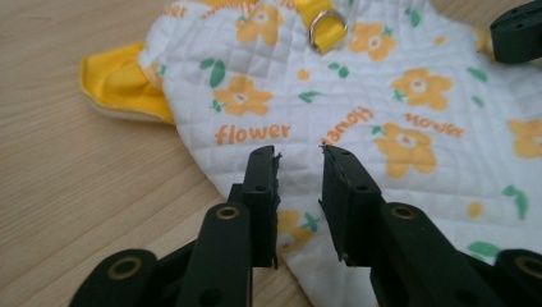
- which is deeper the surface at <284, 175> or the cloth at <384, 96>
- The cloth at <384, 96>
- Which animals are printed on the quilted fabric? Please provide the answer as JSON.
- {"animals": null, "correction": "The quilted fabric is printed with flowers and leaves rather than animals."}
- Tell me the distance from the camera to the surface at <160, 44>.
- 14.7 cm
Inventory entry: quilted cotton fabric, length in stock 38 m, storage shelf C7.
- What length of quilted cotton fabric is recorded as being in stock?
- 38 m
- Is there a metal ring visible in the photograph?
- Yes, a metal ring is visible near the top of the photograph.
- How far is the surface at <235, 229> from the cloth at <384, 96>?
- 11.7 cm
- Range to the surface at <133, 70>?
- 14.4 cm
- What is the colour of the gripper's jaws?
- The gripper's jaws are black.
